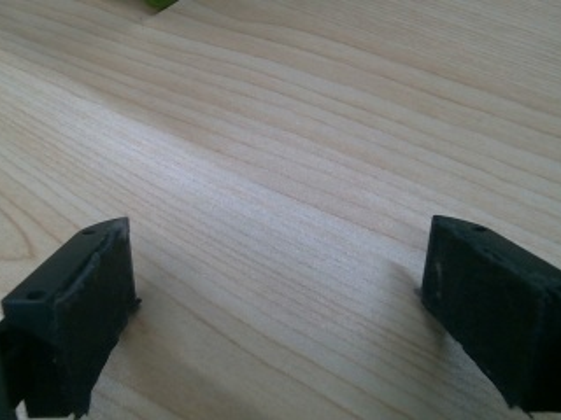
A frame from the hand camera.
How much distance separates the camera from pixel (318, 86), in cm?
around 15.5 cm
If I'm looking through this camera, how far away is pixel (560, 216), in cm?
around 13.5 cm
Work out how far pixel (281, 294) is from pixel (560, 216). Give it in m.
around 0.098 m
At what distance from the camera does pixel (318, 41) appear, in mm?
around 169 mm
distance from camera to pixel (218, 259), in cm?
around 11.7 cm
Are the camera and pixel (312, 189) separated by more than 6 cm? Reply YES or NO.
YES
